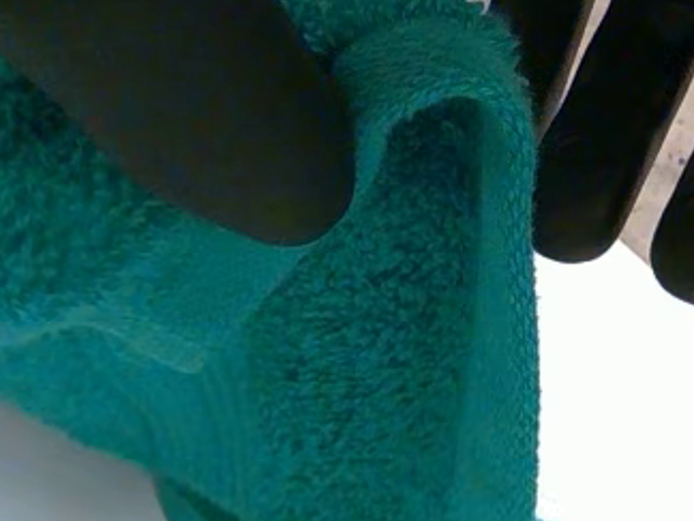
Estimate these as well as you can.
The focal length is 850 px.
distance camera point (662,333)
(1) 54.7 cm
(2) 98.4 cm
(1)
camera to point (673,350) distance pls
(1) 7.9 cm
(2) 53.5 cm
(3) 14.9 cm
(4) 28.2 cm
(2)
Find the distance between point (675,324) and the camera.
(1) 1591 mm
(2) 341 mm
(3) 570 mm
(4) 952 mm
(3)
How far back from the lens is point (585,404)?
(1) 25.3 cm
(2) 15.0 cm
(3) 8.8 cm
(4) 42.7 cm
(4)
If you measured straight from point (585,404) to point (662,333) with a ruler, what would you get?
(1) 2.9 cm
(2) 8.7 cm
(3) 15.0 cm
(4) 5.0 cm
(3)
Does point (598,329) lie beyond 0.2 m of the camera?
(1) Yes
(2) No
(1)
